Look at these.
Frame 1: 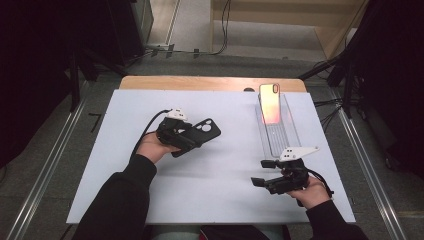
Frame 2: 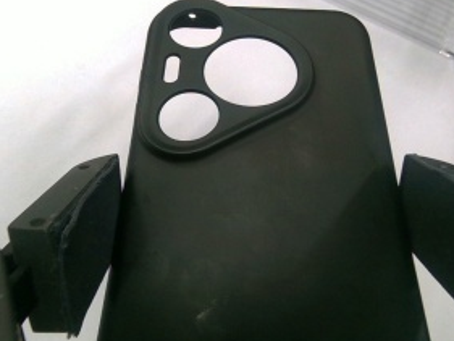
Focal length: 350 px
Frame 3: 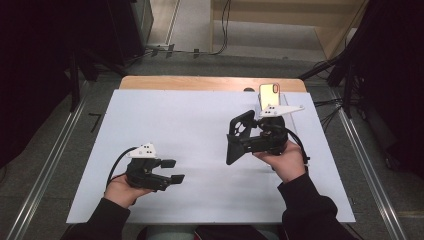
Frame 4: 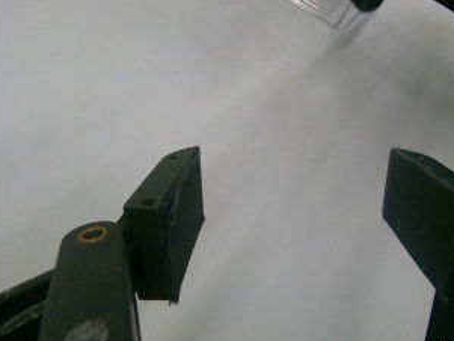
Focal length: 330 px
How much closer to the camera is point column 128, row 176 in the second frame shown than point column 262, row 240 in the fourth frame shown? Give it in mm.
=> 84 millimetres
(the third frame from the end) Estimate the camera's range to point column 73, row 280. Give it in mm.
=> Approx. 70 millimetres
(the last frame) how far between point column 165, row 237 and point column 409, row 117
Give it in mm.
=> Approx. 278 millimetres
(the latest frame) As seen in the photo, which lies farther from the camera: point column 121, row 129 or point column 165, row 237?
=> Point column 121, row 129
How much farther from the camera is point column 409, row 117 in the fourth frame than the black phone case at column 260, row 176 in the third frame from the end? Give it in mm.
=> 183 millimetres
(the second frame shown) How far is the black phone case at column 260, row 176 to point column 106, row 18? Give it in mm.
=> Approx. 184 millimetres
